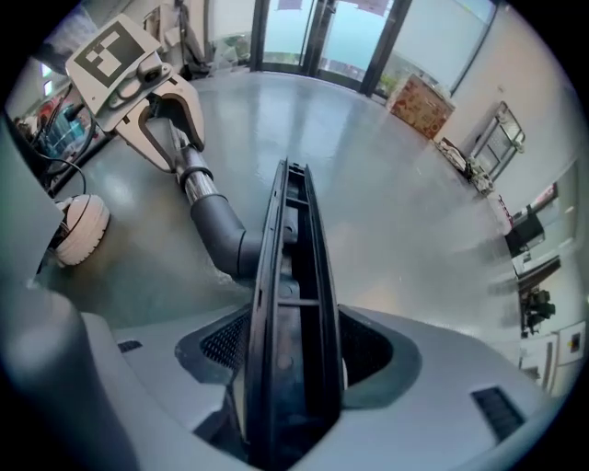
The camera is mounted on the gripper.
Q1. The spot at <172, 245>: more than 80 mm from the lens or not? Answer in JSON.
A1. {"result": true}

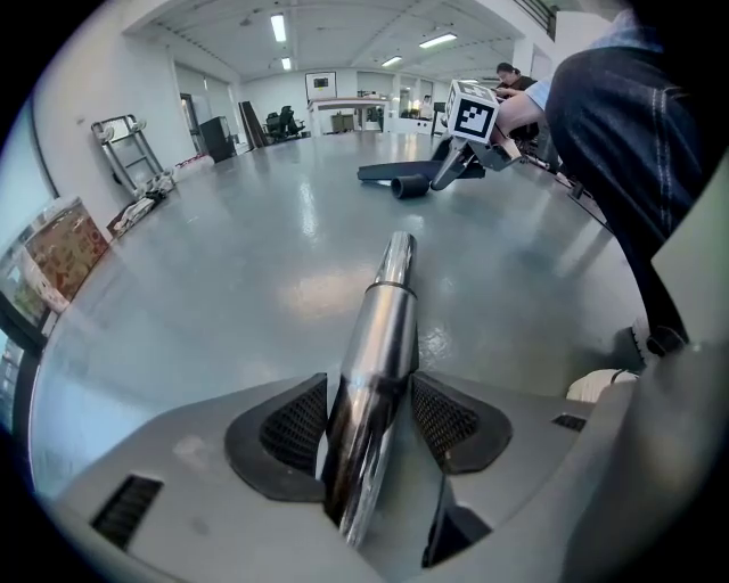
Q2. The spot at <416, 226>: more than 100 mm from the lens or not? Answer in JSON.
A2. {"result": true}

